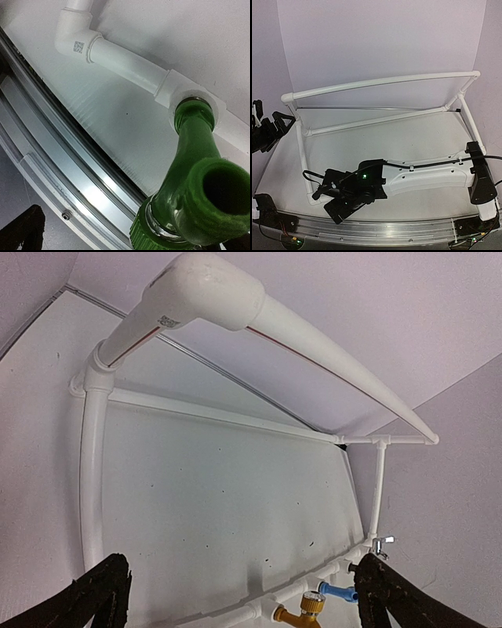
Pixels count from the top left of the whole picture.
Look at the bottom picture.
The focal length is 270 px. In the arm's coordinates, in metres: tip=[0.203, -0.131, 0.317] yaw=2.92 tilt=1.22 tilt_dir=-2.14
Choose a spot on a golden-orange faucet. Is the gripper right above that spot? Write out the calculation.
Golden-orange faucet: at (302, 614)
Where the gripper would land: (84, 577)
Offset right in the image ≈ 0.312 m
Offset up in the image ≈ -0.032 m
Image right, in the arm's axes = (cos(yaw), sin(yaw)) = (cos(2.92), sin(2.92)) = (-0.976, 0.220)
Image up, in the arm's axes = (-sin(yaw), cos(yaw)) = (-0.220, -0.976)
Move = offset right * image right + offset up * image up = 0.312 * (-0.976, 0.220) + (-0.032) * (-0.220, -0.976) = (-0.297, 0.100) m
Goal = tip + move = (0.203, -0.131) + (-0.297, 0.100) = (-0.094, -0.031) m
Length of the move = sqrt((-0.297)^2 + 0.100^2) = 0.313 m
Lined up (within 0.02 m)? 0.313 >= 0.02, so no
